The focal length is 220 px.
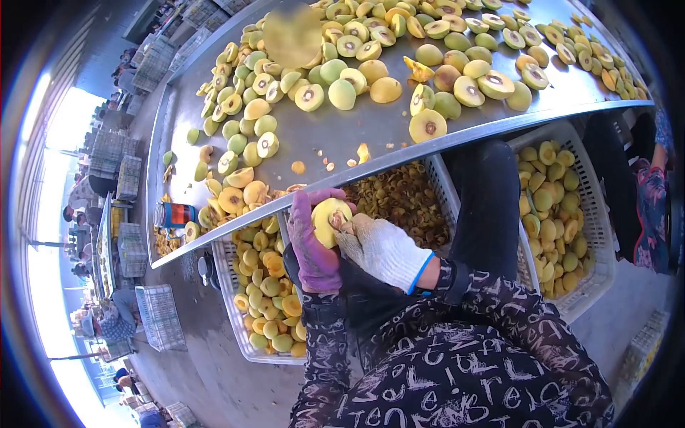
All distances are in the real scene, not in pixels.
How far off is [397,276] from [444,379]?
0.436 ft

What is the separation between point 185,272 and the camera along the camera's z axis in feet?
3.550

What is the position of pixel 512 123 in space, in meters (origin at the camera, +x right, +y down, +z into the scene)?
(0.267, -0.160, 0.259)

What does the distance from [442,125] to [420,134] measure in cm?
4.3

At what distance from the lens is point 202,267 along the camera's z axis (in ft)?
2.253

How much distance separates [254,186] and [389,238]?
1.058 feet

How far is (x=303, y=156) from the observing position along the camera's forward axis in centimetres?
43.6

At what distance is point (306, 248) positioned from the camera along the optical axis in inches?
10.53

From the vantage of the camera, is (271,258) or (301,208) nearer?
(301,208)

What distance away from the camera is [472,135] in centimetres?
28.6

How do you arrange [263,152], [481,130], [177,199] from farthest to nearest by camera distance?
[177,199] → [263,152] → [481,130]

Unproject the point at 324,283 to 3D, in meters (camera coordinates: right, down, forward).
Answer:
(-0.034, 0.084, 0.285)

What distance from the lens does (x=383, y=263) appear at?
0.831ft

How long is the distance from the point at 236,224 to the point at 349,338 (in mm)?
323

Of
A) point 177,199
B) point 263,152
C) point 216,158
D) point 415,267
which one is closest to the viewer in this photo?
point 415,267

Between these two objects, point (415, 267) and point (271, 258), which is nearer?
point (415, 267)

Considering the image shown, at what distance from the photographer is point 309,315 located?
29.7 centimetres

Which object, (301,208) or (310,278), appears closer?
(301,208)

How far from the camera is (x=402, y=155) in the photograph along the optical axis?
31.9cm

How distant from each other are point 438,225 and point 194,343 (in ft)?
5.340

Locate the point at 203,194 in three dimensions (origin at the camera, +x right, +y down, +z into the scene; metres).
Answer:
(-0.445, -0.081, 0.559)

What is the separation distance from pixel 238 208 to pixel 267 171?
0.112m

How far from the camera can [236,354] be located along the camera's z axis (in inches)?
37.15
